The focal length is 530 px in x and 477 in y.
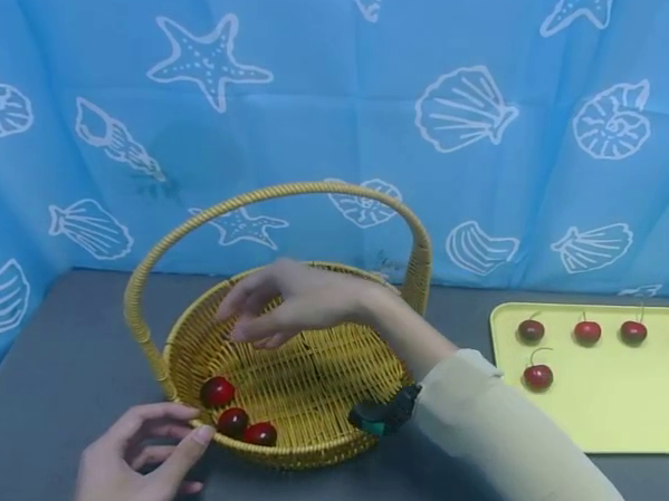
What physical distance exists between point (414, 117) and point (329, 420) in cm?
35.0

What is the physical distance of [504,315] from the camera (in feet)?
2.128

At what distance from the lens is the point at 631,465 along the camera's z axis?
1.605 feet

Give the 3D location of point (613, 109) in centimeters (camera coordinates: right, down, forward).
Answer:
(26.6, -15.2, 48.4)

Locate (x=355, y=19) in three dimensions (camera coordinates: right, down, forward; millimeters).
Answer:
(20, -211, 463)

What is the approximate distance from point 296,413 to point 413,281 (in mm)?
198

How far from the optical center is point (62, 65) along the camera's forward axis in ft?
1.806

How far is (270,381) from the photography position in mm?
599

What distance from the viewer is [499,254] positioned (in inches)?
24.66

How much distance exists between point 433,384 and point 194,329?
31.1cm

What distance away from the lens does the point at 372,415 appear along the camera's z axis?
0.423 meters

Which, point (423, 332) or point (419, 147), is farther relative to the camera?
point (419, 147)

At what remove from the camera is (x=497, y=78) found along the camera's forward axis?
48.5 cm

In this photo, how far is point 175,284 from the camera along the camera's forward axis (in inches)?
30.77

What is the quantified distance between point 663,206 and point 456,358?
0.361 m

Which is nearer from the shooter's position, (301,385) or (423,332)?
(423,332)

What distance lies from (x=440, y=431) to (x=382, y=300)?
122 millimetres

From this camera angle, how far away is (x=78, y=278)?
759 mm

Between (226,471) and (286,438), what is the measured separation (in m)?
0.064

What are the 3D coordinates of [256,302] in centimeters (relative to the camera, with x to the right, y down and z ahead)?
(-7.3, 5.7, 53.4)
